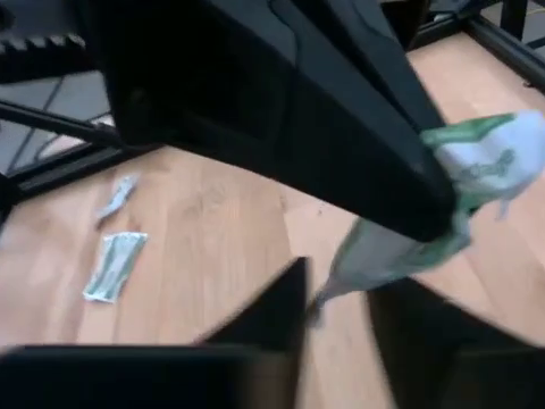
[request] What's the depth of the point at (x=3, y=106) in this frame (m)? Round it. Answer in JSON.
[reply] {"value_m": 0.50}
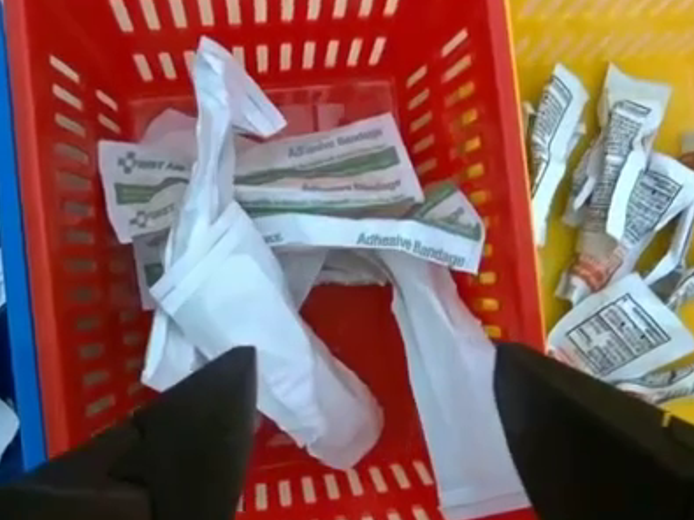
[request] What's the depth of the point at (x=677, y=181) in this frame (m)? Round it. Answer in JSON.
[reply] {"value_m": 0.19}
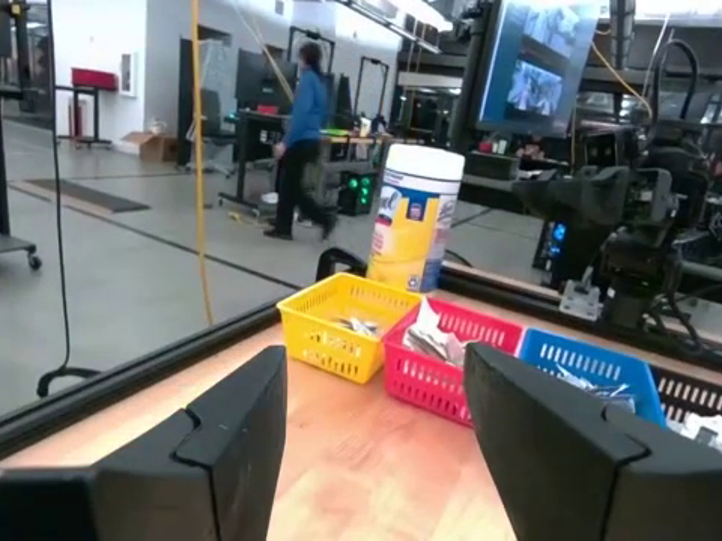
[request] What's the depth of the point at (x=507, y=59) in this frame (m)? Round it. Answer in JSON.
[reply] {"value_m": 1.13}
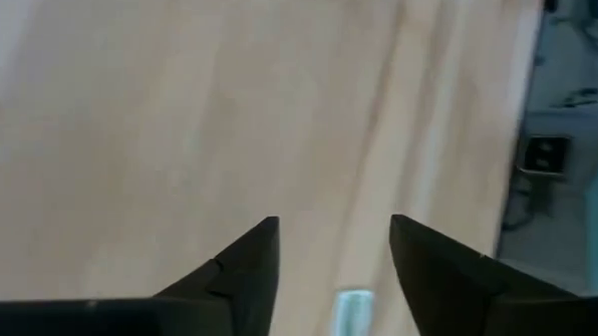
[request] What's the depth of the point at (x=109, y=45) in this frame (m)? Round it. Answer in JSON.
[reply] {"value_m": 0.14}
